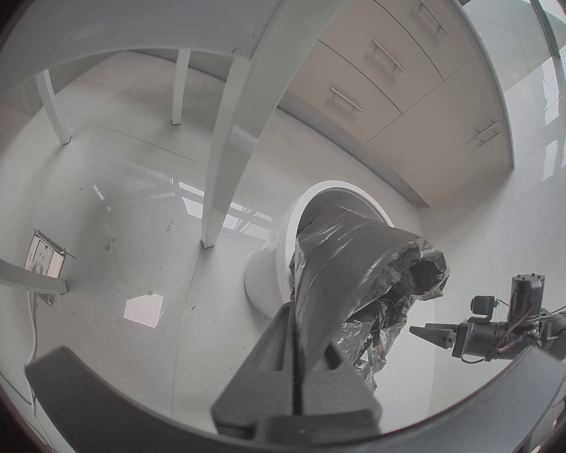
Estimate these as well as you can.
Q1. Depth of the spot at column 431, row 181 from the viewer, in millimetres?
A1. 755 mm

Q2. closest to cam between the spot at column 434, row 194 and the spot at column 422, row 218?
A2. The spot at column 434, row 194

Q3. Find the real distance, not the image one, between the spot at column 431, row 181 and the spot at column 424, row 143. Report lengths in millimetres.
A3. 312 mm

Q4. What's the camera depth reading for the spot at column 409, row 204, in millimetres?
A4. 1020 mm

Q5. How far is the spot at column 259, row 245 from the spot at column 409, row 204, in millimetres?
A5. 1161 mm

